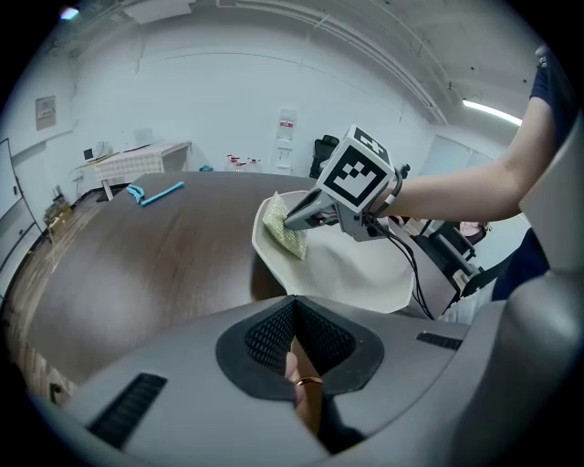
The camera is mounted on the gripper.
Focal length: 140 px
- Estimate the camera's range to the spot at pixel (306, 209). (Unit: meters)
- 0.230 meters.
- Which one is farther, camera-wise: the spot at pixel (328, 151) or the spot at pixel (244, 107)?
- The spot at pixel (328, 151).
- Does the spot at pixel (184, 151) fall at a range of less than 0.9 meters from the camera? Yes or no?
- No.
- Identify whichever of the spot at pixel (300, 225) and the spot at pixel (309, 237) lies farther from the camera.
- The spot at pixel (309, 237).
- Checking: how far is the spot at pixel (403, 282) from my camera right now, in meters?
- 0.214 meters.
